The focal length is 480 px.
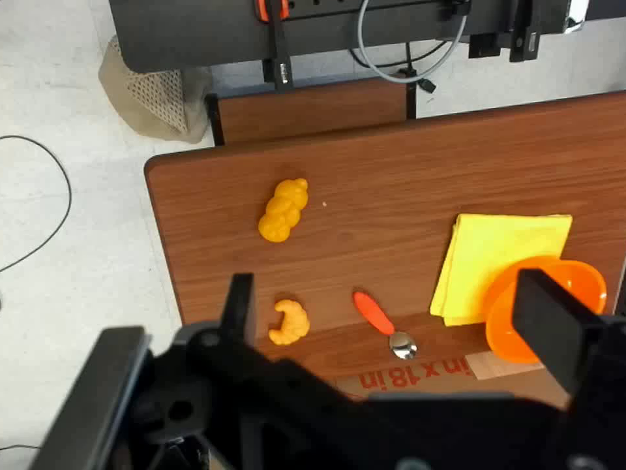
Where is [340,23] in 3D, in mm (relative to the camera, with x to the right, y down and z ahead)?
(29, -229, 519)

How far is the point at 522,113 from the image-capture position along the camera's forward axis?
1.855 ft

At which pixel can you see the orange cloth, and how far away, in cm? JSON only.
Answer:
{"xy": [494, 245], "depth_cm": 63.1}

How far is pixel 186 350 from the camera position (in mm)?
110

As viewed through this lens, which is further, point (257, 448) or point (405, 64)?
point (405, 64)

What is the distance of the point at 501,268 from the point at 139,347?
24.31 inches

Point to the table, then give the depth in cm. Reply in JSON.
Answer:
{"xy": [378, 196], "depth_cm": 58.2}

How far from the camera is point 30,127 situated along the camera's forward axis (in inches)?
47.49

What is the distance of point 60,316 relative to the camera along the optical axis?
145.9 centimetres

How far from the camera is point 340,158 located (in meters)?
0.553

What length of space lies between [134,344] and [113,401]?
19mm

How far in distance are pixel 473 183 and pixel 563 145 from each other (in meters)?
0.117

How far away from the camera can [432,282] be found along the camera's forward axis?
65.1 centimetres

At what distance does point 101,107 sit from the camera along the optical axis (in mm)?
1208

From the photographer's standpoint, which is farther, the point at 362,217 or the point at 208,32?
the point at 362,217

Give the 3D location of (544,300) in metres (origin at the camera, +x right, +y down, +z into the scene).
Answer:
(0.069, 0.019, 0.143)

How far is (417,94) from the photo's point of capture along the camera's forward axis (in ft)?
4.325

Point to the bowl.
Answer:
(502, 326)

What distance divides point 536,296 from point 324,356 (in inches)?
21.80

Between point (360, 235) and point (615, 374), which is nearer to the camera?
point (615, 374)
